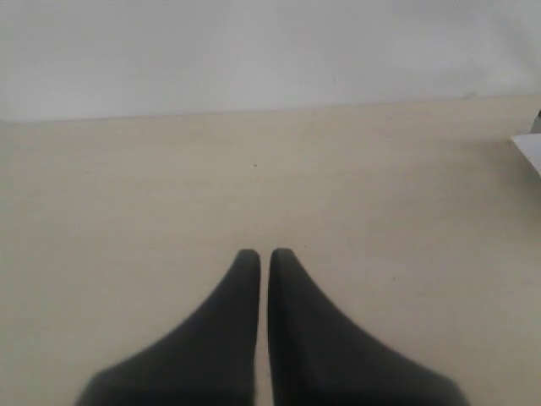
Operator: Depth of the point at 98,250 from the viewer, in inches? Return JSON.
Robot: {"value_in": 16.4}
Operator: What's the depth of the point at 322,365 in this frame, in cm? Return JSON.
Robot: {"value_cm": 6.0}
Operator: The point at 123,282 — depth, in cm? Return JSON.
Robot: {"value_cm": 37.9}
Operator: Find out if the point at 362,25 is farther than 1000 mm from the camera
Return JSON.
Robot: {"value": false}
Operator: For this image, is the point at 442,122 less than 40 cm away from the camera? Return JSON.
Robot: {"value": false}
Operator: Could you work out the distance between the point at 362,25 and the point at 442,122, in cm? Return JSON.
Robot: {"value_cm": 18.4}
